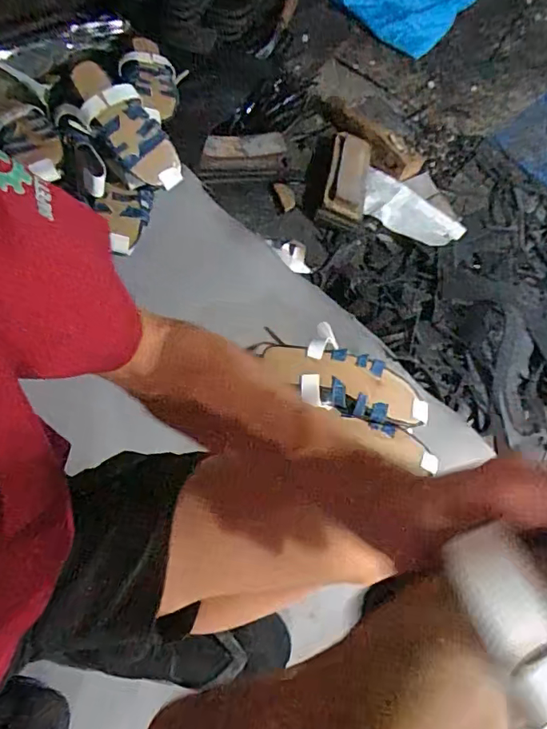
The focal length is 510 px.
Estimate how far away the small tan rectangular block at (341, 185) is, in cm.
107.7
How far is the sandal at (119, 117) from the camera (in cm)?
86.0
